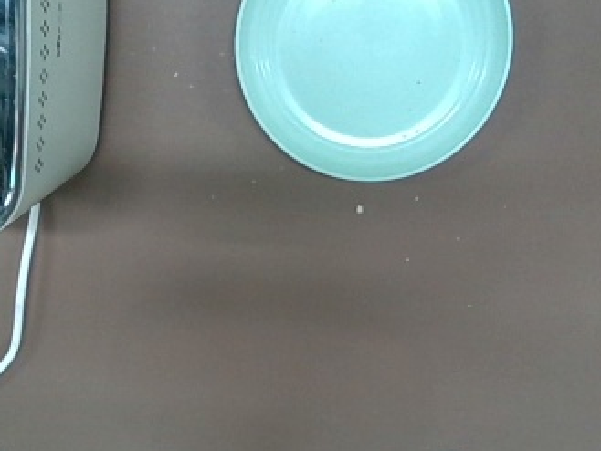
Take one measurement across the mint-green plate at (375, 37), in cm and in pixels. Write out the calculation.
Physical size ~ 19.8 cm
Edge pixels: (236, 41), (512, 41)
Apparent size = 512 - 236 = 276 px
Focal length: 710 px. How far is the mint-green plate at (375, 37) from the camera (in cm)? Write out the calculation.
Distance = focal length * physical size / apparent size = 710 * 19.8 / 276 = 50.9 cm
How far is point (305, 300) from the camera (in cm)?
58.9
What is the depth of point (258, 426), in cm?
62.2
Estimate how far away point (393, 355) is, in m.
0.599
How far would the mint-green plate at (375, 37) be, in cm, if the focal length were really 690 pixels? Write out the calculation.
Distance = focal length * physical size / apparent size = 690 * 19.8 / 276 = 49.5 cm
